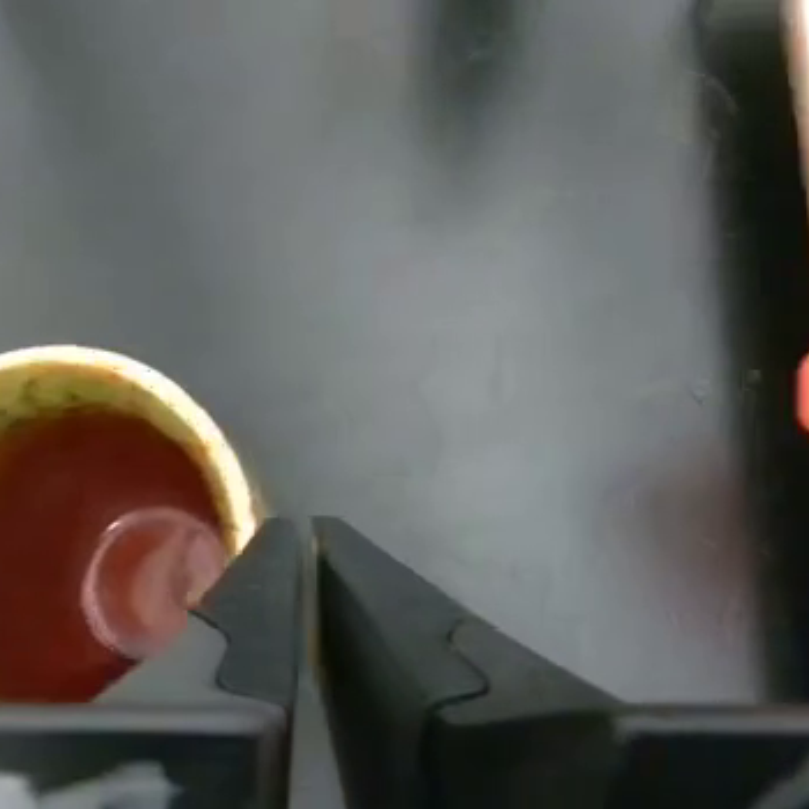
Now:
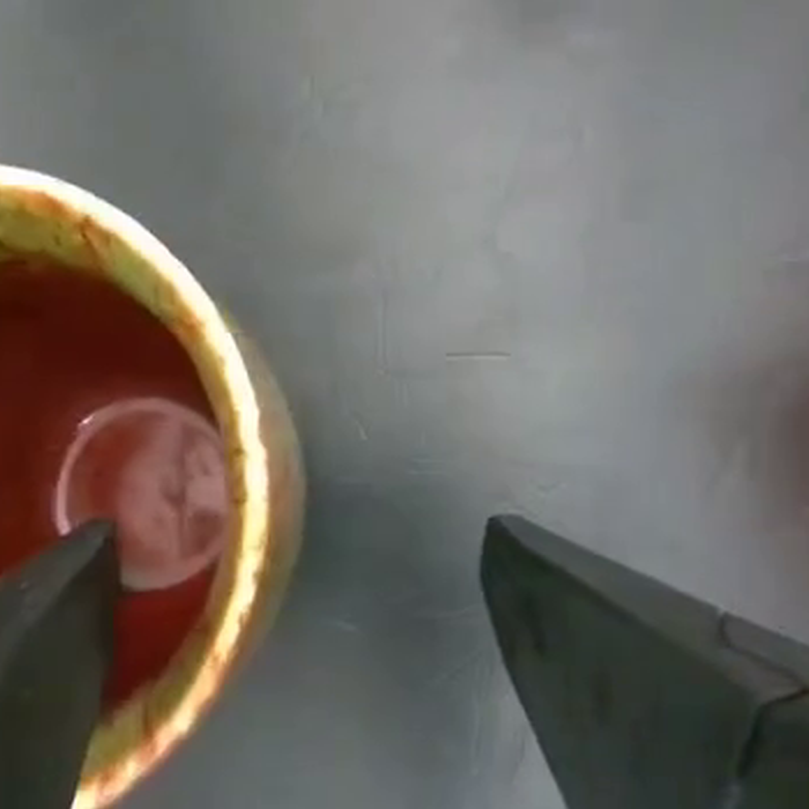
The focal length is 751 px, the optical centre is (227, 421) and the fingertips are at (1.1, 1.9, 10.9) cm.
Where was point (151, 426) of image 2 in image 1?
[161, 530]
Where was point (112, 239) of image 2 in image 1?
[151, 393]
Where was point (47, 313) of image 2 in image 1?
[93, 444]
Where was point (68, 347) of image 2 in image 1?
[105, 468]
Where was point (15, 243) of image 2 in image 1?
[85, 397]
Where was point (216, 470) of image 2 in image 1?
[209, 563]
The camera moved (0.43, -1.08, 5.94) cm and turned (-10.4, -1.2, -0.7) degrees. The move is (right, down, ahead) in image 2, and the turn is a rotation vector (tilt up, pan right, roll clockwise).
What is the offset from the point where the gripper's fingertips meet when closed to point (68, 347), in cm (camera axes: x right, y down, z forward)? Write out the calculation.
In image 1: (105, 468)
Lens distortion: small
With the camera's turn undone = (105, 468) rotated by (10.4, 1.2, 0.7) degrees = (121, 330)
Shift in x = 121 − 68 = 53 px
Pixels from centre = 121 − 227 = -106 px
Depth = (focal length × move right − pixels from centre × move ahead) / shift = (751 × 0.43 − (-106) × 5.94) / 53 = (322.93 − (-629.64)) / 53 = 952.57 / 53 = 18.0 cm
Right of the camera = (x − centre x) × depth / focal length = (68 − 227) × 18.0 / 751 = -3.8 cm
Down from the camera = (y − centre y) × depth / focal length = (347 − 421) × 18.0 / 751 = -1.8 cm
Offset = (right, down, depth) − fingertips = (-3.8, -1.8, 18.0) − (1.1, 1.9, 10.9) = (-4.9, -3.7, 7.1) cm
Between the fingers? no
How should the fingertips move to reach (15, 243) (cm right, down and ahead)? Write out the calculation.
In image 1: (85, 397)
Lens distortion: small
With the camera's turn undone = (85, 397) rotated by (10.4, 1.2, 0.7) degrees = (99, 257)
Shift in x = 99 − 15 = 84 px
Pixels from centre = 99 − 227 = -128 px
Depth = (focal length × move right − pixels from centre × move ahead) / shift = (751 × 0.43 − (-128) × 5.94) / 84 = (322.93 − (-760.32)) / 84 = 1083.25 / 84 = 12.9 cm
Right of the camera = (x − centre x) × depth / focal length = (15 − 227) × 12.9 / 751 = -3.6 cm
Down from the camera = (y − centre y) × depth / focal length = (243 − 421) × 12.9 / 751 = -3.1 cm
Offset = (right, down, depth) − fingertips = (-3.6, -3.1, 12.9) − (1.1, 1.9, 10.9) = (-4.7, -5.0, 2.0) cm
Between the fingers? no
